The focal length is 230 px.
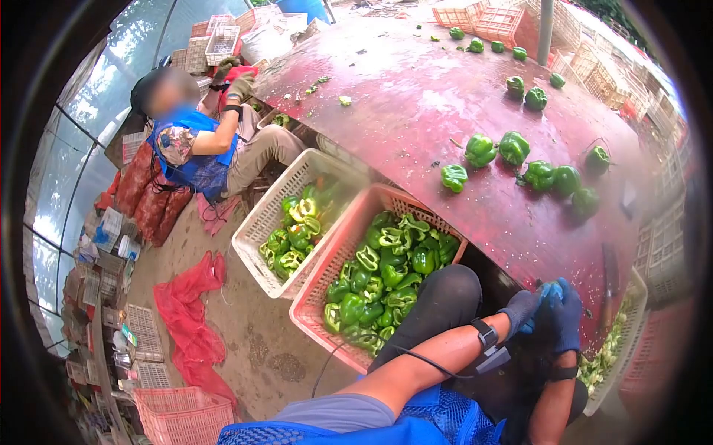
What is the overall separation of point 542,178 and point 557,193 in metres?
0.09

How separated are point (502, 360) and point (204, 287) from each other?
4.450 feet

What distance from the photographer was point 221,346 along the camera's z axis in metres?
0.92

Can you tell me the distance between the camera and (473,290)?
342 mm

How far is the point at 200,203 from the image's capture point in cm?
153.7

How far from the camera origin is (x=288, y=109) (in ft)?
3.11

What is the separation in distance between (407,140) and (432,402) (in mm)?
677

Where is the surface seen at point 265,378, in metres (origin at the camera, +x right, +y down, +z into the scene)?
(-0.407, 0.703, 0.830)

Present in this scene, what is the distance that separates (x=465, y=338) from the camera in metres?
0.31

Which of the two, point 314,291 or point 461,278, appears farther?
point 314,291

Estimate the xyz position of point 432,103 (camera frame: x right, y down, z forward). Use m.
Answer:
(0.287, -0.444, 0.699)

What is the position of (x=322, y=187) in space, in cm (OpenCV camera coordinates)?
(-12.5, -16.3, 91.3)

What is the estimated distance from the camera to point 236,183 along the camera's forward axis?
0.91m

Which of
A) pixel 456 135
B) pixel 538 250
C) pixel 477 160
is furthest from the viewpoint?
pixel 456 135

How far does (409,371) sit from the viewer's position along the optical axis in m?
0.28

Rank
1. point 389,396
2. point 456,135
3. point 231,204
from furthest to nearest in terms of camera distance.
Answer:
point 231,204 → point 456,135 → point 389,396

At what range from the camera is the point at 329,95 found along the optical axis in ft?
2.93

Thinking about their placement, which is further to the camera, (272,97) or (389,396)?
(272,97)

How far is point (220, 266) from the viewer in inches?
43.87

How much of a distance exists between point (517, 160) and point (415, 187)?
314 millimetres

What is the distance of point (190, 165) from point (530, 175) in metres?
1.18

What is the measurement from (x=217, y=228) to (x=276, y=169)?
545mm

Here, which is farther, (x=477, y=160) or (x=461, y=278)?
(x=477, y=160)
